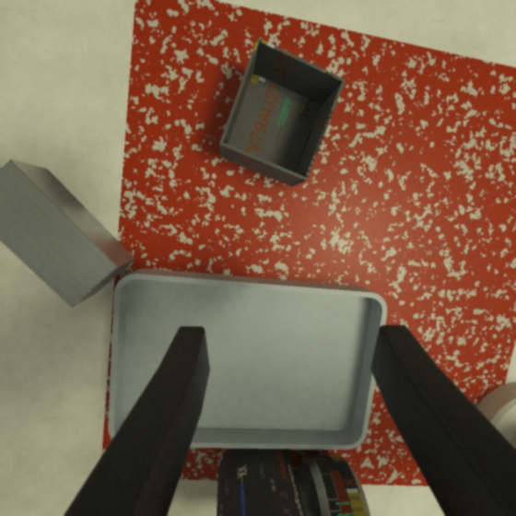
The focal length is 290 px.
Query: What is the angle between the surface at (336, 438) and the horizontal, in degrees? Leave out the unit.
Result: 90
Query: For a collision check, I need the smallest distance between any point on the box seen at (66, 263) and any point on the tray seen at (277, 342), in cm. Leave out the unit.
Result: 0.6
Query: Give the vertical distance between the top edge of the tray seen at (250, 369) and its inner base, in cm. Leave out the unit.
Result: 1.8
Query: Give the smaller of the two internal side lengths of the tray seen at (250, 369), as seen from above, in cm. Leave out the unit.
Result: 12.7
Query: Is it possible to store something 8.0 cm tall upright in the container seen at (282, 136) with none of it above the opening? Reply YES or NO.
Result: NO
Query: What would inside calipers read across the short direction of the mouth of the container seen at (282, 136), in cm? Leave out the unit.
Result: 5.6
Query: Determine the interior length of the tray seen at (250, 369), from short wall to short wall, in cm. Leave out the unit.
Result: 19.8
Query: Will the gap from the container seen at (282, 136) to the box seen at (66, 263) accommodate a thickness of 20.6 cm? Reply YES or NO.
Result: NO
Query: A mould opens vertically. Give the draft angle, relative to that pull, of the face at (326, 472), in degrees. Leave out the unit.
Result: 0
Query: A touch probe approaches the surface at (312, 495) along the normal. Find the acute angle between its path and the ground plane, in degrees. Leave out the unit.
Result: 0
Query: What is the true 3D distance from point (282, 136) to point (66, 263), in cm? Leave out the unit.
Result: 17.3
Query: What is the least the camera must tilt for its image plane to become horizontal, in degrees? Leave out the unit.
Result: 10
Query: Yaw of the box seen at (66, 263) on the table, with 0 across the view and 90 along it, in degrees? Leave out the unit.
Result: 49
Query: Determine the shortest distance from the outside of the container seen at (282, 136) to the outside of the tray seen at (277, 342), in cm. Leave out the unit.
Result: 7.5
